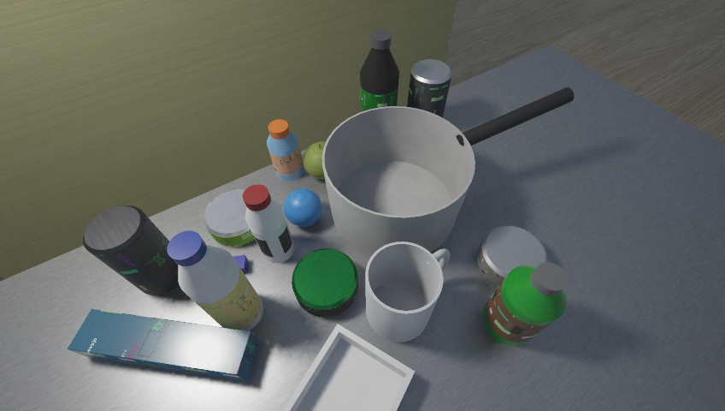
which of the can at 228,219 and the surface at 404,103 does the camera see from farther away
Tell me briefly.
That would be the surface at 404,103.
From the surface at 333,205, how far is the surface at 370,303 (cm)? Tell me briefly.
About 15.0 centimetres apart.
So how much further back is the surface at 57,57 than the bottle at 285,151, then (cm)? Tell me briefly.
Roughly 8.3 centimetres farther from the camera.
